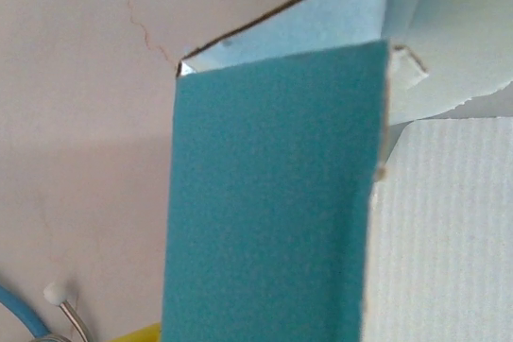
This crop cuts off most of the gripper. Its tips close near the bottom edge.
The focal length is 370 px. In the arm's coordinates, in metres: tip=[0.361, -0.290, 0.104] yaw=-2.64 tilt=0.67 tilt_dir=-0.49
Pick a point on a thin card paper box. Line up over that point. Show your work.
Thin card paper box: pixel (281, 119)
Spot straight below the gripper: (289, 293)
Gap right in the picture ≈ 0.029 m (measured parallel to the ground, though from here the point appears left of the landing spot)
Gap up in the picture ≈ 0.039 m
Picture right, in the arm's axes = (cos(yaw), sin(yaw)) = (cos(-2.64), sin(-2.64)) = (-0.877, -0.481)
Picture up, in the arm's axes = (-sin(yaw), cos(yaw)) = (0.481, -0.877)
Move = gap right × picture right + gap up × picture up = 0.029 × (-0.877, -0.481) + 0.039 × (0.481, -0.877) = (-0.007, -0.048) m
Target = tip + move = (0.361, -0.290) + (-0.007, -0.048) = (0.354, -0.338) m
Distance to move = √((-0.007)² + (-0.048)²) = 0.049 m
Lined up before moving (within 0.02 m)? 0.049 ≥ 0.02, so no
